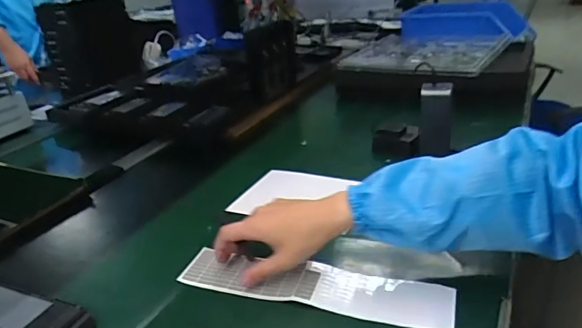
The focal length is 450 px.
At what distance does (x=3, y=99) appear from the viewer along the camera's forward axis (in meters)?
1.097

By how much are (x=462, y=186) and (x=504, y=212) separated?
4.7cm

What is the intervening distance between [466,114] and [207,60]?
817mm

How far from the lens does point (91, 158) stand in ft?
3.688

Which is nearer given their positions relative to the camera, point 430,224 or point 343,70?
point 430,224

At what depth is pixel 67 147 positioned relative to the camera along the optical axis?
3.751 ft

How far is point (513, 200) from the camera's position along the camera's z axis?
45.0cm

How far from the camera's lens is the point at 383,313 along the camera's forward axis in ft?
1.556

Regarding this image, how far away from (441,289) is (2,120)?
1083 mm

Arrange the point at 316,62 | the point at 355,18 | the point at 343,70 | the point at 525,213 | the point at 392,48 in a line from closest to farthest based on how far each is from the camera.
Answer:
the point at 525,213, the point at 343,70, the point at 392,48, the point at 316,62, the point at 355,18

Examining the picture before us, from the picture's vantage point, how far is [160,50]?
1.875 metres

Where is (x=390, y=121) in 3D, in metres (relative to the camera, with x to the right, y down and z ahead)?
(0.201, -0.086, 0.919)

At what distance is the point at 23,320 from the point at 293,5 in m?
1.542

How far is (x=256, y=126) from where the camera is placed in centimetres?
110.8

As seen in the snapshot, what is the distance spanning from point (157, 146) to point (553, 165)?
0.763 meters

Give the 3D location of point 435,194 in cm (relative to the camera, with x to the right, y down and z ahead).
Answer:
(14.9, 3.1, 46.3)

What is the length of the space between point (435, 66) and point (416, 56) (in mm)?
99

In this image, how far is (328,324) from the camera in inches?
18.68

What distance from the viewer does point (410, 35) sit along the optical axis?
1303mm

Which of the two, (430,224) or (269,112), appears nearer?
(430,224)

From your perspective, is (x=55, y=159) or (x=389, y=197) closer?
(x=389, y=197)

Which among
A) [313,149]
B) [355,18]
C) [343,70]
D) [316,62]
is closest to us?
[313,149]

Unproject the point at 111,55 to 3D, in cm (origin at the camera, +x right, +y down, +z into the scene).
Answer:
(-64.0, -38.6, 160.5)
